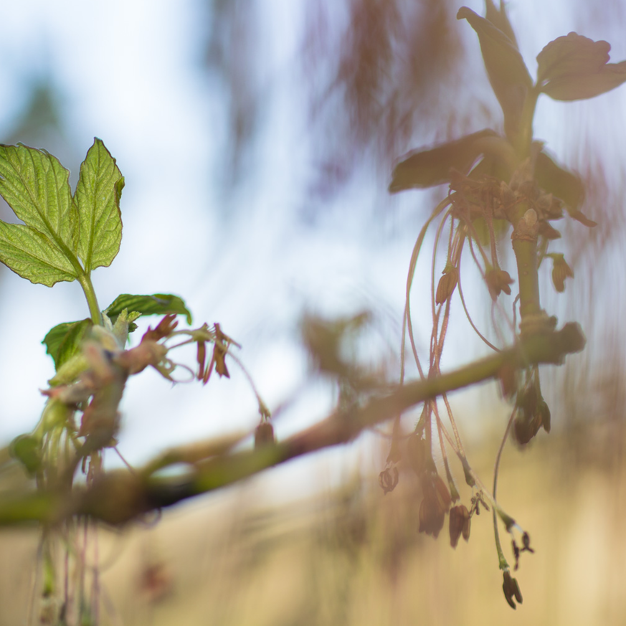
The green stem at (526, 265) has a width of 3 millimeters.
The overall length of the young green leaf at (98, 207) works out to 19 millimeters.
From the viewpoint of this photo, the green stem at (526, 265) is 98 millimeters away.
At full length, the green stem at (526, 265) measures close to 18 millimeters.
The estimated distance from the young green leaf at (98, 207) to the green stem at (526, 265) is 67 millimeters.
